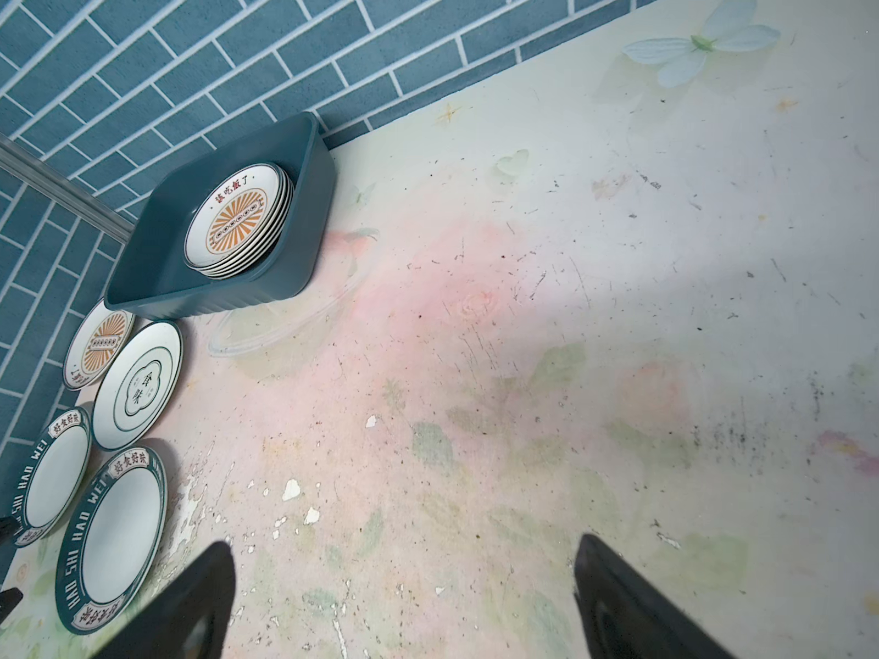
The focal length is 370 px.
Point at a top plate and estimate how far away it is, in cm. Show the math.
Location: (233, 216)
Endpoints: (185, 247), (282, 179)
Size in pixels = √((282 − 185)² + (247 − 179)²) = 118 px
Actual size ≈ 17.6 cm
Depth = focal length × actual size ÷ size in pixels = 370 × 17.6 ÷ 118 = 55.2 cm
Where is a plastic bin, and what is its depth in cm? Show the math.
Location: (160, 273)
Endpoints: (109, 281), (333, 189)
Size in pixels = √((333 − 109)² + (281 − 189)²) = 242 px
Actual size ≈ 35.4 cm
Depth = focal length × actual size ÷ size in pixels = 370 × 35.4 ÷ 242 = 54.1 cm
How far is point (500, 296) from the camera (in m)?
0.34
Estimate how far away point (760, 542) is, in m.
0.21
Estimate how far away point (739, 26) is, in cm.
34.2
